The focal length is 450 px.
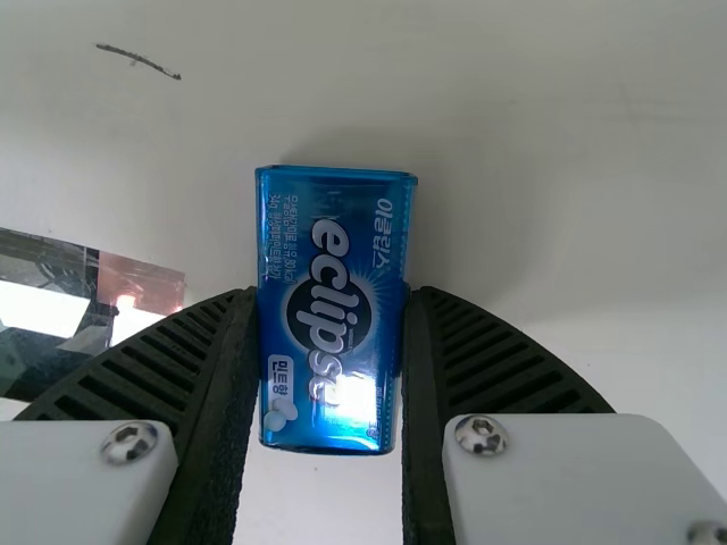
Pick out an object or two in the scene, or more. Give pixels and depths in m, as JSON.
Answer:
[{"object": "blue box", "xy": [335, 313], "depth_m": 0.109}]

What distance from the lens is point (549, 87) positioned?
117mm

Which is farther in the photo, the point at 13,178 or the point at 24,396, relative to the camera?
the point at 24,396

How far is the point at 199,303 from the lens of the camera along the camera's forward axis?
0.11 metres

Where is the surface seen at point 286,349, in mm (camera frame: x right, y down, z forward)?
(-20, 20, 113)

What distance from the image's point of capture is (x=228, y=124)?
0.12m

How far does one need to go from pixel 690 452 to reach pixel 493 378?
0.374 feet

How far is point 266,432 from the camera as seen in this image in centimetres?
12.2

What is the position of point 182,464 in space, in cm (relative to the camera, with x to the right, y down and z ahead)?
(-2.7, 2.8, 6.5)

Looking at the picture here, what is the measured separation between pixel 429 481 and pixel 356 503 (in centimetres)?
11.3

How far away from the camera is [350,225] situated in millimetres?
101

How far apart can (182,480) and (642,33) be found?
14.1cm

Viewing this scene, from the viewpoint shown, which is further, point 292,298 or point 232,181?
point 232,181

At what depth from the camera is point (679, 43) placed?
112 mm

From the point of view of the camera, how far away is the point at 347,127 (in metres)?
0.12

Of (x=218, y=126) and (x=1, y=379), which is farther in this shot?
(x=1, y=379)

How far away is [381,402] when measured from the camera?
120mm
